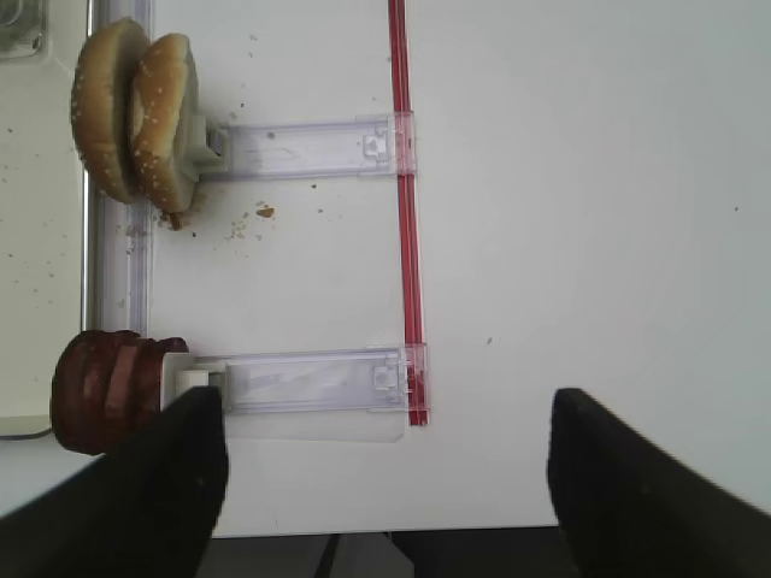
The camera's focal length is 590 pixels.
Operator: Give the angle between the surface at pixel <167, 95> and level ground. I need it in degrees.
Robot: 7
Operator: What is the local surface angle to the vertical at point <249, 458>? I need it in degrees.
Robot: 90
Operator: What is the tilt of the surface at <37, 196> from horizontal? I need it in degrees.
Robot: 0
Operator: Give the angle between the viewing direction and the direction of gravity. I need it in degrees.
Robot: 6
